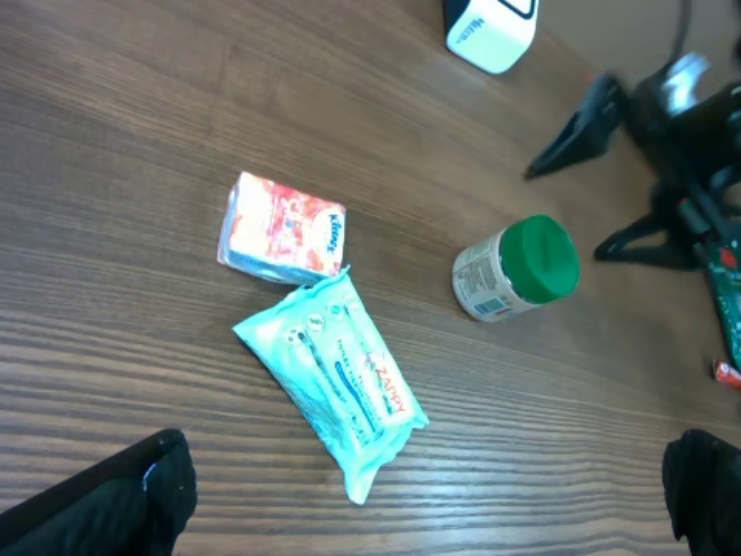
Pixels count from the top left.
Prompt: Next, the distance between the teal wipes pack near (334, 379) and the red-and-white packet near (283, 229). (Unit: centimetres) Round it. Return JSON.
Response: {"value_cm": 10}

Prompt: Estimate the camera's range to the red-and-white packet near (283, 229). (Unit: centimetres) Round it. Return JSON.
Response: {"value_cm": 30}

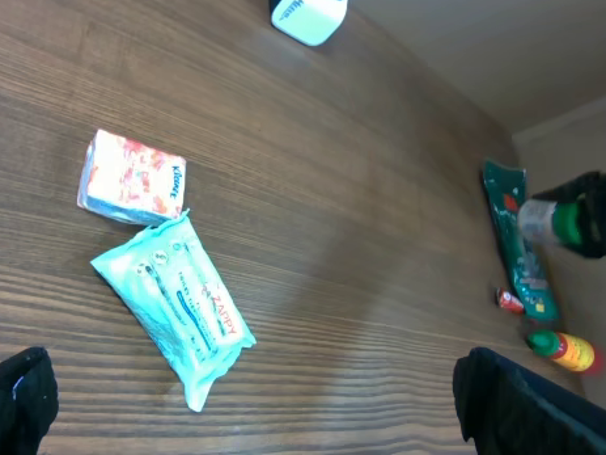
Prompt: Estimate the camera's range to the yellow bottle near (562, 350). (Unit: centimetres) Round it. Return JSON.
Response: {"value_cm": 66}

